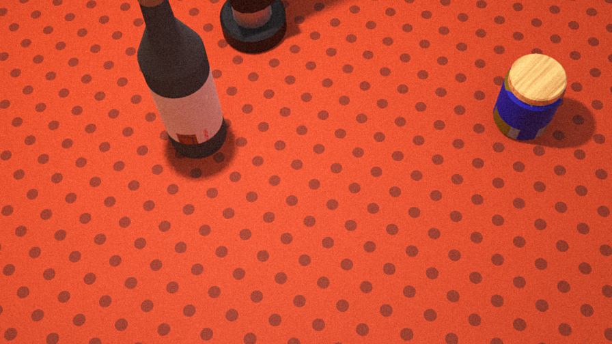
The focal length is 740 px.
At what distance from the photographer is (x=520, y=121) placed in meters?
0.930

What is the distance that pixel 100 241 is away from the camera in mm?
932

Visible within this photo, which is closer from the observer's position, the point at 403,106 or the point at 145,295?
the point at 145,295

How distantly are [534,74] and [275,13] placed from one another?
1.188 ft

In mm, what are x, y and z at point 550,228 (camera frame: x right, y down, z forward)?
(303, 70, 918)

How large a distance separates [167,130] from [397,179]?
0.300 metres

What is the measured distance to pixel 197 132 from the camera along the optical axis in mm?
921

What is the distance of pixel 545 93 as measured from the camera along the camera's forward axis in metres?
0.888

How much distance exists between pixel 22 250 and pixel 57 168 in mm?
119

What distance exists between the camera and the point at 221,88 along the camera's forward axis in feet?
3.370

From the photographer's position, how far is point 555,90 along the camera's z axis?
88.9 centimetres

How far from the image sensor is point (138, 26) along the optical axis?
107.9cm

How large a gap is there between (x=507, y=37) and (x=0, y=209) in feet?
2.378

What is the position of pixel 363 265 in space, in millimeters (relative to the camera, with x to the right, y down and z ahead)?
(70, 114, 906)

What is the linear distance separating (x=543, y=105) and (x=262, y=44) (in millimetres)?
385

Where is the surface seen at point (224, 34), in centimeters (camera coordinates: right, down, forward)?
(-11.5, -19.4, 104.7)

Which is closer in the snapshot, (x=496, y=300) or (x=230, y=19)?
(x=496, y=300)

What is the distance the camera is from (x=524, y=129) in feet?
3.092

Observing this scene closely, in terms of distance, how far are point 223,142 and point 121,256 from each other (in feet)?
0.649

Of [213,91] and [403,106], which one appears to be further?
[403,106]

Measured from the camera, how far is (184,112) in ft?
2.865
